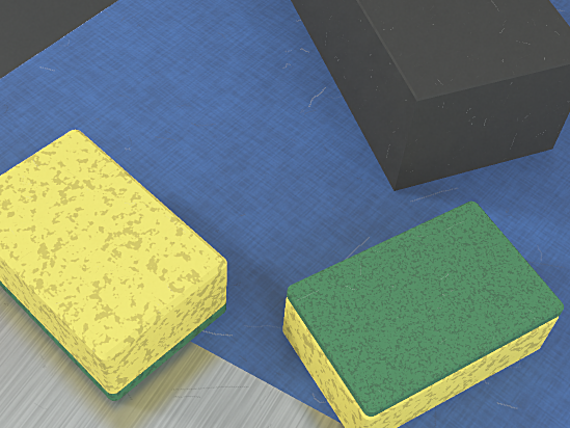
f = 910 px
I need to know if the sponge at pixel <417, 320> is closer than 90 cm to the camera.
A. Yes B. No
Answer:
A
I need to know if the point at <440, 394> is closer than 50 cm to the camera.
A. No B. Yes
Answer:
B
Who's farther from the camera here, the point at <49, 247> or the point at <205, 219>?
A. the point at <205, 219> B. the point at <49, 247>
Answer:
A
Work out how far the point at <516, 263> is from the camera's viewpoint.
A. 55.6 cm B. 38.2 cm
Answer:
B
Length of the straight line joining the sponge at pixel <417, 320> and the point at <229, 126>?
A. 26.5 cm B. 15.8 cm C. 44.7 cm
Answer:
B
